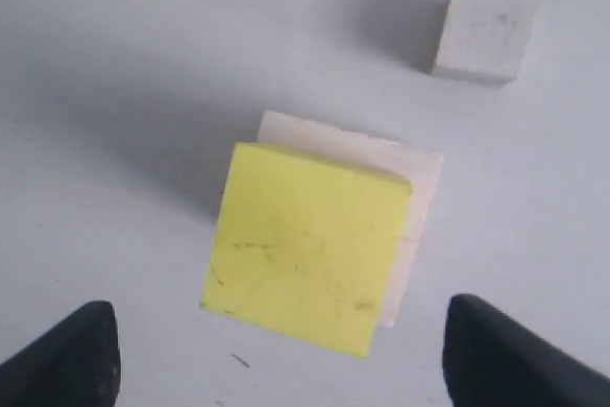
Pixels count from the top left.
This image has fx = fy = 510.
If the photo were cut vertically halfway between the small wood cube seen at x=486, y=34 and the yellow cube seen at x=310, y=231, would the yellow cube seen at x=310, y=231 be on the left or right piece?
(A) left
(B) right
A
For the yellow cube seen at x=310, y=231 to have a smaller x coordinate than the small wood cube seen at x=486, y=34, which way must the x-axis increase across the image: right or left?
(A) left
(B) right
B
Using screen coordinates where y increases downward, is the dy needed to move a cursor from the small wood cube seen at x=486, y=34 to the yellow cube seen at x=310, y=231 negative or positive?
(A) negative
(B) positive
B
